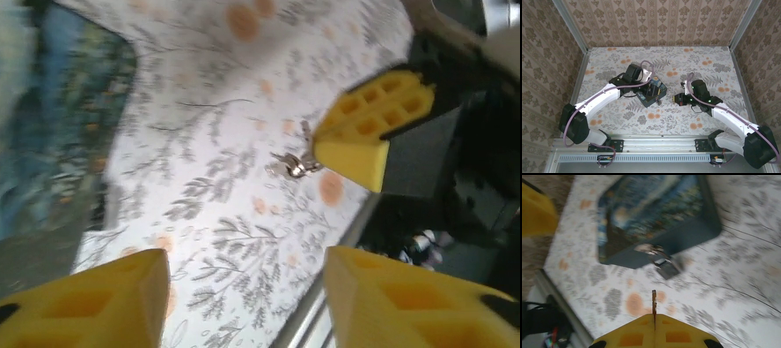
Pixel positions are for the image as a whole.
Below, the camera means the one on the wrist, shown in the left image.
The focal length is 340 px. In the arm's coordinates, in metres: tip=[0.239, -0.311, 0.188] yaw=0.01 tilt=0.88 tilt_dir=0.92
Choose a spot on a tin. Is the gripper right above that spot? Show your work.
Tin: at (36, 101)
Spot straight below the gripper: (106, 232)
Gap right in the image ~ -0.048 m
Gap up in the image ~ 0.062 m
Image right, in the arm's axes = (cos(yaw), sin(yaw)) = (cos(0.01), sin(0.01)) = (1.000, 0.010)
Image up, in the arm's axes = (-sin(yaw), cos(yaw)) = (-0.010, 1.000)
Move = gap right * image right + gap up * image up = -0.048 * (1.000, 0.010) + 0.062 * (-0.010, 1.000) = (-0.049, 0.062) m
Target = tip + move = (0.239, -0.311) + (-0.049, 0.062) = (0.190, -0.249) m
Distance to move = sqrt((-0.049)**2 + 0.062**2) = 0.079 m
Lined up (within 0.02 m)? 0.079 >= 0.02, so no
